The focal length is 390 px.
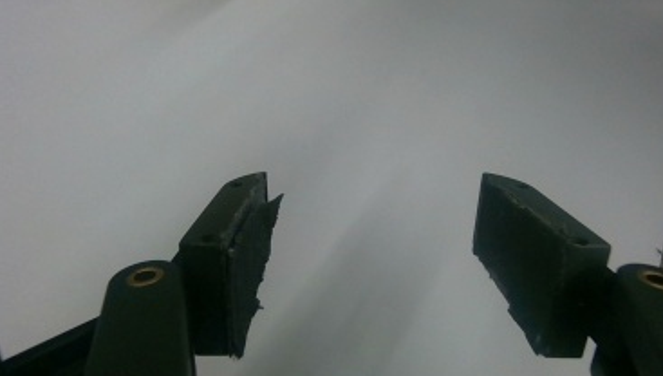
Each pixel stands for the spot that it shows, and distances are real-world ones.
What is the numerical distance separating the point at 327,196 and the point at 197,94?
0.096 m

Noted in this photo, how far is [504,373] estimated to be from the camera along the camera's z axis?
0.157 meters

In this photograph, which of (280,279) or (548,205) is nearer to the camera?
(548,205)

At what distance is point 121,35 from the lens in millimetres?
238

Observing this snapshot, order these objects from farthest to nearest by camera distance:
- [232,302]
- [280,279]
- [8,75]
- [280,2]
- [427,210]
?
1. [280,2]
2. [8,75]
3. [427,210]
4. [280,279]
5. [232,302]

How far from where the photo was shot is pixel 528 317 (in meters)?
0.078

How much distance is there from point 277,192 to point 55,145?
11.4 cm

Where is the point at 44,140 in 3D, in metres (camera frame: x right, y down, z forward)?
(-0.144, -0.024, 0.196)

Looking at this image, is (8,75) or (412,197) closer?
(412,197)

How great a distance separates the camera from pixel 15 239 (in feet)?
0.559

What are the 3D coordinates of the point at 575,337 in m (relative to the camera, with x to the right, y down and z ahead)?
(0.045, 0.028, 0.072)

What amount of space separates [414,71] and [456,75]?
0.086 feet

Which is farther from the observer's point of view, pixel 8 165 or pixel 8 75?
pixel 8 75

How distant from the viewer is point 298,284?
0.169 meters

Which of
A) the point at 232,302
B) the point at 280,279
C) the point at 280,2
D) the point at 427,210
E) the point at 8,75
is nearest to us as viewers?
the point at 232,302

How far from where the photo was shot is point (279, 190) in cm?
19.1

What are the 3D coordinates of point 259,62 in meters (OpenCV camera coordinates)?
(-0.043, -0.075, 0.233)

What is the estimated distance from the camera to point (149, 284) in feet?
0.222

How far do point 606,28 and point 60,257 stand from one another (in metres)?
0.365

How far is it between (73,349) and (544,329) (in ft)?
0.273

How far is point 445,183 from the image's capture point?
19.9cm

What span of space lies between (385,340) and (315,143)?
0.102 meters

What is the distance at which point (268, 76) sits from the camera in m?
0.228
